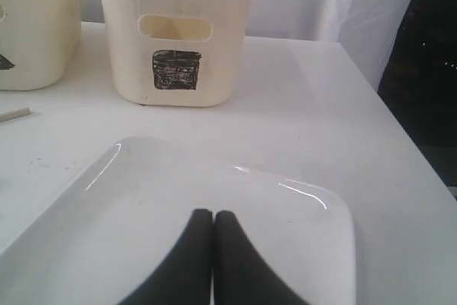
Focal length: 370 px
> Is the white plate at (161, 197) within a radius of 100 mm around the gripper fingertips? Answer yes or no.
No
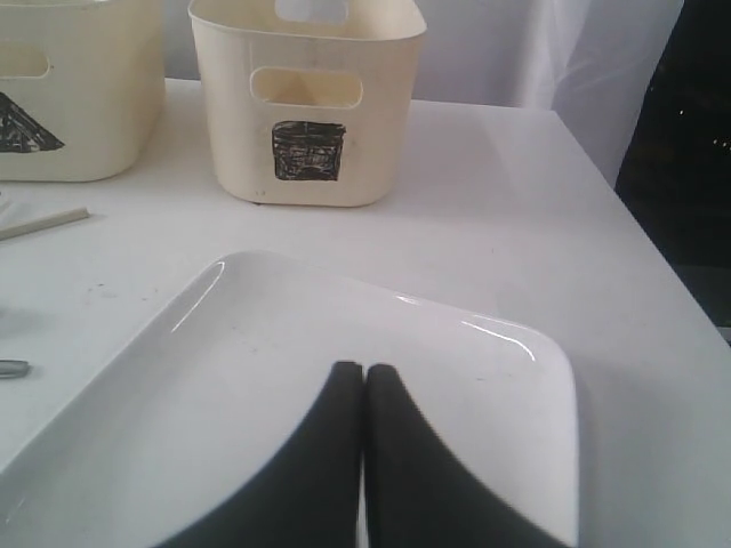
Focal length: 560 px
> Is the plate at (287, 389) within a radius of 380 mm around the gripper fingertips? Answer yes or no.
Yes
